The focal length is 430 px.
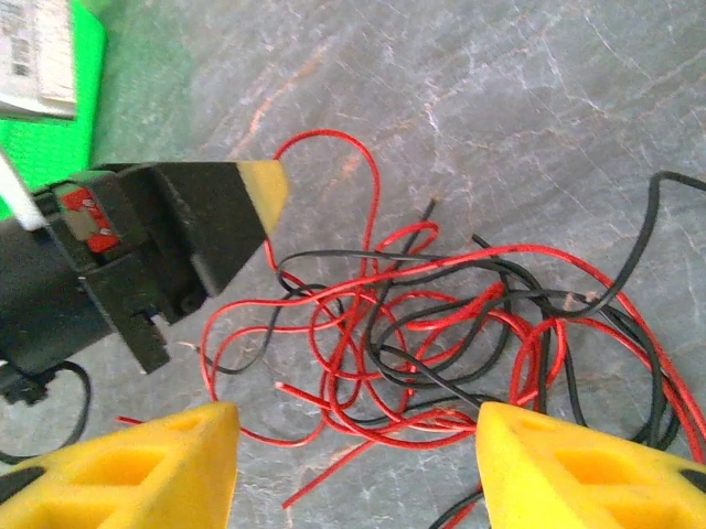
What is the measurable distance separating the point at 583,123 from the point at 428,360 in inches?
5.60

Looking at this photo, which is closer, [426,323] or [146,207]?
[146,207]

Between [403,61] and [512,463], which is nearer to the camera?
[512,463]

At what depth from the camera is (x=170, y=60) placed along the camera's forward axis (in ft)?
1.464

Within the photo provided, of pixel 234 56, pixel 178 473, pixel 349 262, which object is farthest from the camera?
pixel 234 56

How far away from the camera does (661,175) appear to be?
18.8 cm

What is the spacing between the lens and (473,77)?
0.815 feet

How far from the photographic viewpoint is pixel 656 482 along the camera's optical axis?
6.1 cm

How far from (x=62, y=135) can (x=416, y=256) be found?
0.445 m

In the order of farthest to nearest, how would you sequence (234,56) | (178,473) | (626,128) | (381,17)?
(234,56) > (381,17) > (626,128) > (178,473)

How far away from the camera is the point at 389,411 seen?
0.226 meters

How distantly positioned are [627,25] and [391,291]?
179 millimetres

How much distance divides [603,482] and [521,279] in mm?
148

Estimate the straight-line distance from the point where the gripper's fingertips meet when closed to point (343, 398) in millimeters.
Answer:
172

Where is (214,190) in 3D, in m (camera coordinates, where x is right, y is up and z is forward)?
(-0.057, 0.028, 0.173)

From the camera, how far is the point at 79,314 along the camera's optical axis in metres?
0.151

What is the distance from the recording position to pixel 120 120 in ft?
1.586

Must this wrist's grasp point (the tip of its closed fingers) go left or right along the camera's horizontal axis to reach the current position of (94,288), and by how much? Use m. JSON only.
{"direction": "left", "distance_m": 0.082}

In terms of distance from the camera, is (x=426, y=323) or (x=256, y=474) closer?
(x=426, y=323)

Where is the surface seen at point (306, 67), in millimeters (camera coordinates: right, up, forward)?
(-39, 148, 329)

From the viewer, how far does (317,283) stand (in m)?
0.285

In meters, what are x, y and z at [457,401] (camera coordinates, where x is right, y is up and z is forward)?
(0.051, -0.072, 0.220)

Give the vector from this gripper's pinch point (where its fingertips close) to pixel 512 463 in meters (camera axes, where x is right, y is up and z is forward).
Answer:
(0.026, 0.000, -0.019)

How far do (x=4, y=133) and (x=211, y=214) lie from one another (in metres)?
0.377

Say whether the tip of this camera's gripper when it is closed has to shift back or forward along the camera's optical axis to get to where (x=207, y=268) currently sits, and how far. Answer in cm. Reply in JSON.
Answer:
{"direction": "forward", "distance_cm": 8.2}

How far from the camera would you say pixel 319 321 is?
0.278m

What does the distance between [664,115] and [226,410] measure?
0.218 meters
